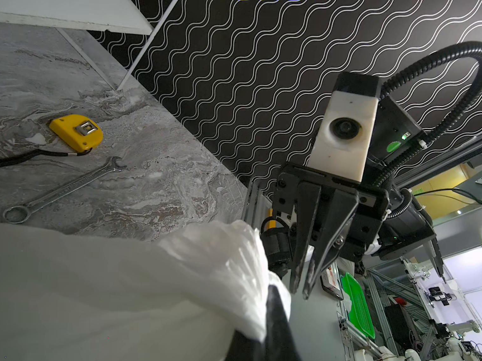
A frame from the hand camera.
Query: I need to line up with the spanner. How far sideways in meters? Round it.
Result: Left 0.30 m.
Query: How far in the gripper's pointing direction does the spanner lie beyond the fingertips in meters? Round it.
Result: 0.16 m.
